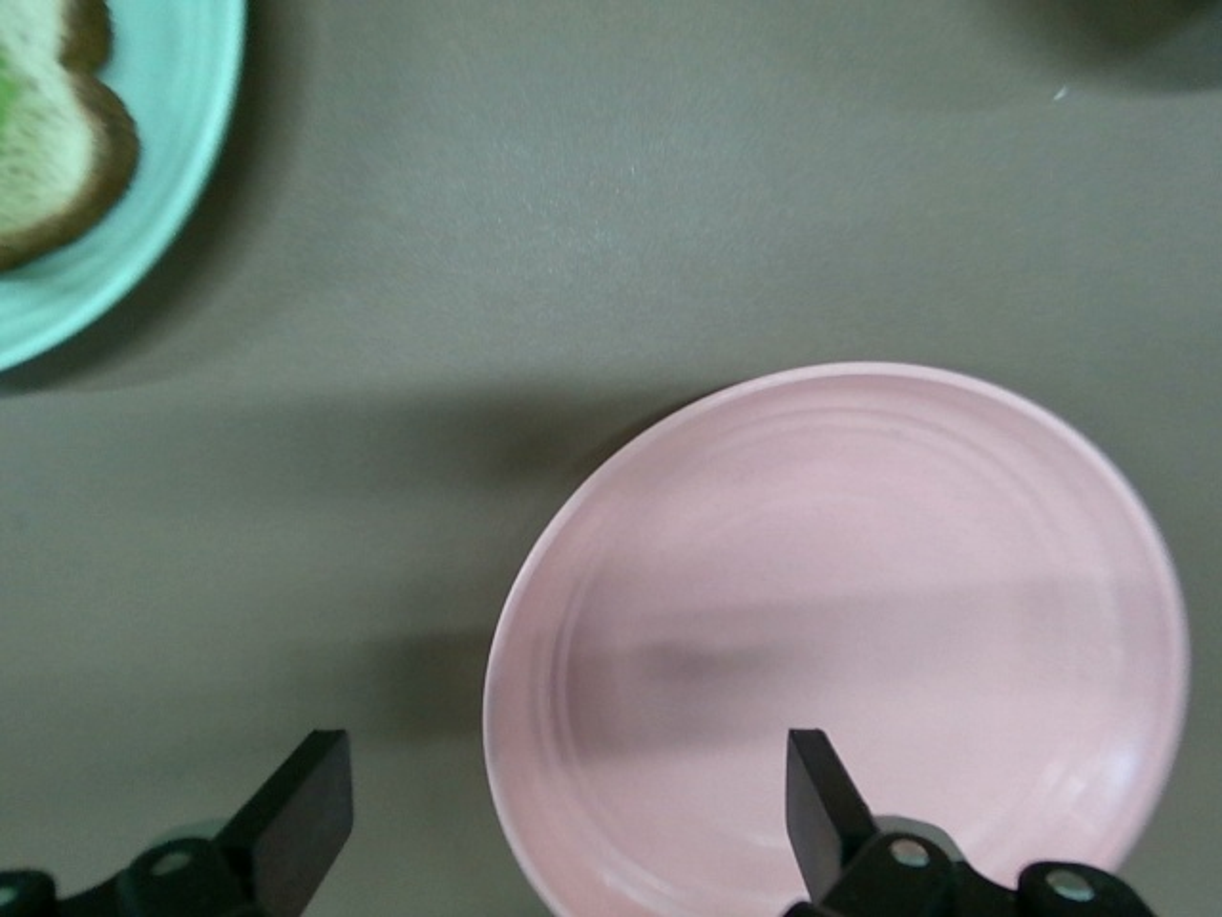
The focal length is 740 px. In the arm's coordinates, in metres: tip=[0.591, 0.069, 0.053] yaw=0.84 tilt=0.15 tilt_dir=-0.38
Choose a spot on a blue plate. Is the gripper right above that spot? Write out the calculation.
Blue plate: at (176, 65)
Where the gripper would land: (572, 644)
Gap right in the image ≈ -0.091 m
Gap up in the image ≈ 0.154 m
Image right, in the arm's axes = (cos(yaw), sin(yaw)) = (cos(0.84), sin(0.84)) = (0.667, 0.745)
Image up, in the arm's axes = (-sin(yaw), cos(yaw)) = (-0.745, 0.667)
Move = gap right × image right + gap up × image up = -0.091 × (0.667, 0.745) + 0.154 × (-0.745, 0.667) = (-0.175, 0.035) m
Target = tip + move = (0.591, 0.069) + (-0.175, 0.035) = (0.416, 0.104) m
Length of the move = √((-0.175)² + 0.035²) = 0.178 m
Lined up (within 0.02 m)? 0.178 ≥ 0.02, so no
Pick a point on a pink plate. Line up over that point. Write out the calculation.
Pink plate: at (881, 554)
Where the gripper would land: (572, 644)
Gap right in the image ≈ 0.093 m
Gap up in the image ≈ 0.021 m
Image right, in the arm's axes = (cos(yaw), sin(yaw)) = (cos(0.84), sin(0.84)) = (0.667, 0.745)
Image up, in the arm's axes = (-sin(yaw), cos(yaw)) = (-0.745, 0.667)
Move = gap right × image right + gap up × image up = 0.093 × (0.667, 0.745) + 0.021 × (-0.745, 0.667) = (0.046, 0.083) m
Target = tip + move = (0.591, 0.069) + (0.046, 0.083) = (0.637, 0.152) m
Length of the move = √(0.046² + 0.083²) = 0.095 m
Lined up before the move (within 0.02 m)? 0.095 ≥ 0.02, so no
